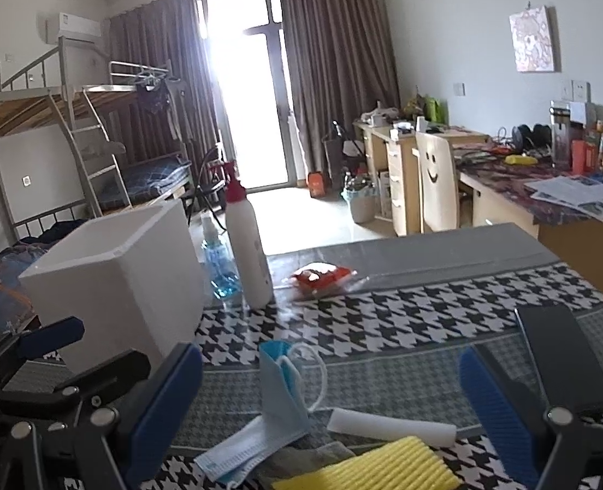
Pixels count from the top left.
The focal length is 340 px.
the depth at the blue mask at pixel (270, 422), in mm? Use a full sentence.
The camera is separated from the blue mask at pixel (270, 422) by 265 millimeters.
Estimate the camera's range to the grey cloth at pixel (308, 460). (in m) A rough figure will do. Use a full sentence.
Measured from the camera, the grey cloth at pixel (308, 460) is 0.22 meters away.
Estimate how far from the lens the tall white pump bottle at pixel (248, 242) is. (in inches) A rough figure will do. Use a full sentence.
In camera coordinates, the tall white pump bottle at pixel (248, 242) has a depth of 16 inches.
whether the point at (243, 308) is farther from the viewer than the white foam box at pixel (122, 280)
Yes
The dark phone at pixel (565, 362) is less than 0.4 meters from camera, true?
Yes
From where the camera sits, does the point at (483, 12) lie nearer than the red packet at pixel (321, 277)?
No
